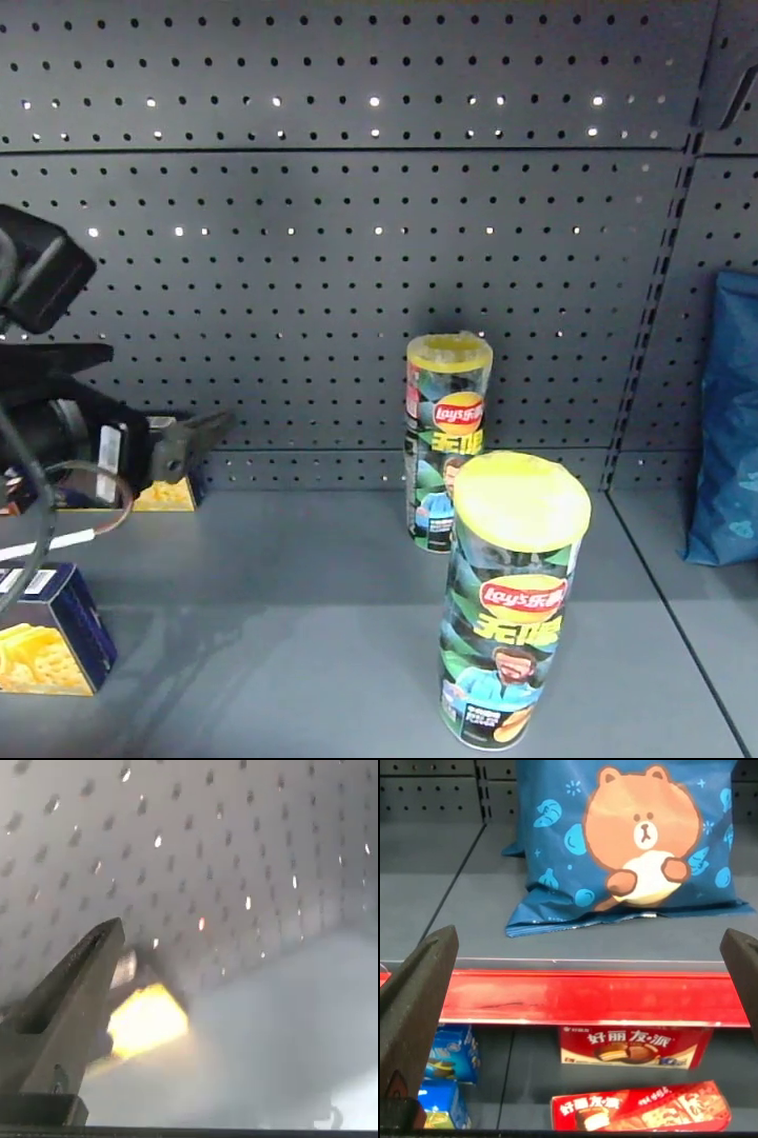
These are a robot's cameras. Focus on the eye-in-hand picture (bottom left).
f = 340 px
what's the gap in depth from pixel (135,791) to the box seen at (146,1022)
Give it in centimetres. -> 11.7cm
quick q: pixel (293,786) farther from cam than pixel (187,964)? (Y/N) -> N
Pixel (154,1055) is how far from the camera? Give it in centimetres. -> 37.2cm
